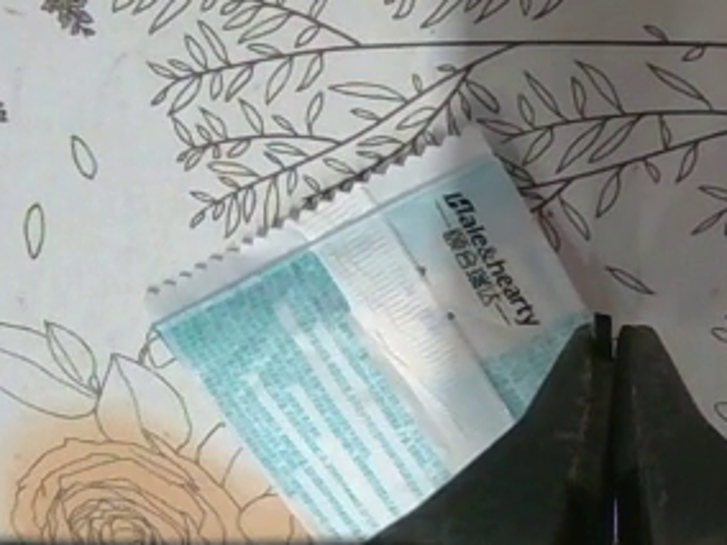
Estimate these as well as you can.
(1) the depth at pixel 144,280? Answer in a sentence.
Solution: Measured from the camera, pixel 144,280 is 17.3 centimetres away.
(2) the depth at pixel 615,124? Answer in a sentence.
Solution: Measured from the camera, pixel 615,124 is 14.1 centimetres away.
(3) the depth at pixel 282,402? Answer in a sentence.
Solution: Measured from the camera, pixel 282,402 is 17.4 centimetres away.
